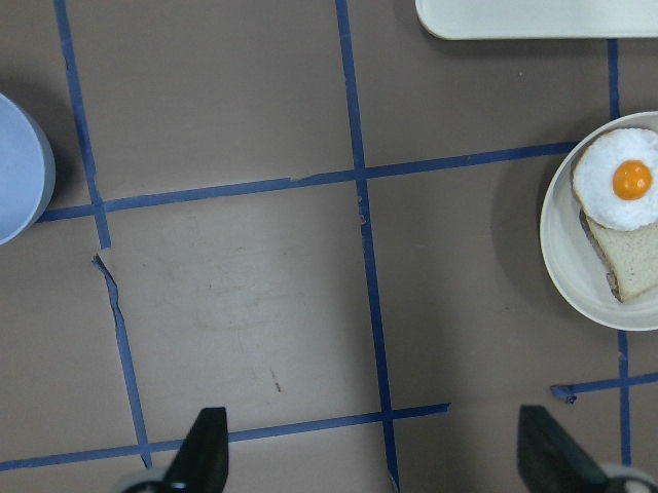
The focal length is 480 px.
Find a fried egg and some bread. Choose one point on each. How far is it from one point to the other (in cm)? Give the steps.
Fried egg: pixel (615, 174), depth ≈ 41.6 cm
Bread: pixel (629, 252), depth ≈ 43.8 cm
Difference across the image ≈ 7.3 cm
Depth difference = 43.8 - 41.6 = 2.2 cm
Total distance = √(difference across the image² + depth difference²) = √(7.3² + 2.2²) = 7.6 cm
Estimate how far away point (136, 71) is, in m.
0.419
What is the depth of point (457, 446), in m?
0.480
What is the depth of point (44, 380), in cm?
45.4
